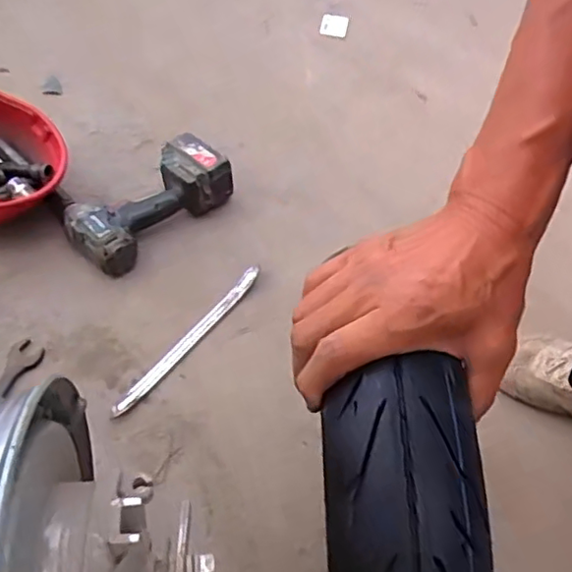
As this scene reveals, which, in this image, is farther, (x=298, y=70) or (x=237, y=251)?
(x=298, y=70)

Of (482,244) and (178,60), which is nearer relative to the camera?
(482,244)

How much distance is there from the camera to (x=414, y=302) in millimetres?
320

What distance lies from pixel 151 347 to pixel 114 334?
5.1cm

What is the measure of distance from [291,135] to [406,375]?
30.79 inches

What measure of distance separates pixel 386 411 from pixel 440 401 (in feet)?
0.097

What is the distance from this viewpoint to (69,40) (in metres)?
1.457

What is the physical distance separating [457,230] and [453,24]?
46.14 inches

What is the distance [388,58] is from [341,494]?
1.154 metres

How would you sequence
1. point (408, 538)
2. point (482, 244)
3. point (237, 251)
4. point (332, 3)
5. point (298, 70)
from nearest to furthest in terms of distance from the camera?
point (408, 538), point (482, 244), point (237, 251), point (298, 70), point (332, 3)

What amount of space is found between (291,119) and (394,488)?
0.871 metres

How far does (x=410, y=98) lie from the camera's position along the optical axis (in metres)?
1.150

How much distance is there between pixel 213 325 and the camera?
0.807 metres

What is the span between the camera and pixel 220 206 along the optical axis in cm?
94.1

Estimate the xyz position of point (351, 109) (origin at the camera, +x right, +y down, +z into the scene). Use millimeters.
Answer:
(122, -329, 1131)

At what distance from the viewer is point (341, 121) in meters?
1.103

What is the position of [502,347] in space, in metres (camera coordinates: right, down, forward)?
(0.124, 0.035, 0.346)

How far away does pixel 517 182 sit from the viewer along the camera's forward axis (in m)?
0.335

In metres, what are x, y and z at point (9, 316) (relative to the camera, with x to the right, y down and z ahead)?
(-0.364, 0.041, 0.799)

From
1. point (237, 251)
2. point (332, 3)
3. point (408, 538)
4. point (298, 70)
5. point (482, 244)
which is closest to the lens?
point (408, 538)

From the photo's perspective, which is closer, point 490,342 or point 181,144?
point 490,342

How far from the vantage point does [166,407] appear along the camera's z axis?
2.394 ft

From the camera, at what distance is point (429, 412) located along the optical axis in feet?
1.043
